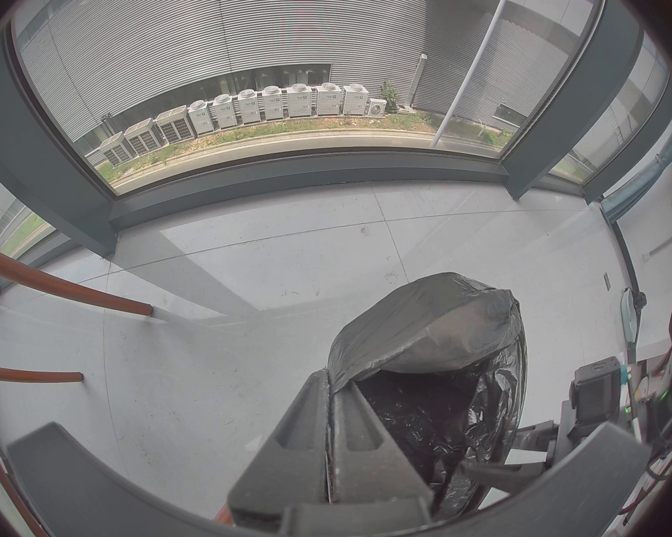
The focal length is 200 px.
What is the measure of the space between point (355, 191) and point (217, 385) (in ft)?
1.850

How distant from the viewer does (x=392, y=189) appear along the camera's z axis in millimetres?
548

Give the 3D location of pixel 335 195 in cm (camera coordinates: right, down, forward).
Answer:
(0.0, -19.2, 51.2)

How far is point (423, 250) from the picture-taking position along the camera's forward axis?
1.597ft

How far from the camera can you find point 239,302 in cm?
38.5

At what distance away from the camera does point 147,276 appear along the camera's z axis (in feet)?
1.210

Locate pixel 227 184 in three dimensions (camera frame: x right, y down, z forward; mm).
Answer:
(-259, -206, 424)

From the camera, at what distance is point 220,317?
36.8 centimetres

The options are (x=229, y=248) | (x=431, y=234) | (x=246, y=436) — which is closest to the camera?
(x=246, y=436)

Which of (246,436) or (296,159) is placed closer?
(246,436)

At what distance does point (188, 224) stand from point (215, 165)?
168 millimetres

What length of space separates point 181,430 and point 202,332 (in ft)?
0.733

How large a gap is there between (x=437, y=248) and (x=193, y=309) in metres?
0.602

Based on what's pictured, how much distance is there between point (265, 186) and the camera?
0.464 metres

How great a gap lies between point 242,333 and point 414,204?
0.542m

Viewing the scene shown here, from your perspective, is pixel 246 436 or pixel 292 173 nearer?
pixel 246 436

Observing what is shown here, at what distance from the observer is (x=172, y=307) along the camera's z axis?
35.7 cm

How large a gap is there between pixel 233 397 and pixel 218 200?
1.513 ft

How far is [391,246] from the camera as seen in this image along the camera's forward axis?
47.7 centimetres

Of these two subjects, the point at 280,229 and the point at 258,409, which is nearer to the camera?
the point at 258,409

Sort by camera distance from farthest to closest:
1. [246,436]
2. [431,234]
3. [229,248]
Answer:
[431,234], [229,248], [246,436]

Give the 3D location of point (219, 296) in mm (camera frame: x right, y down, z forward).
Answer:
(-247, 59, 382)

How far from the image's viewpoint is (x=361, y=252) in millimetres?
461
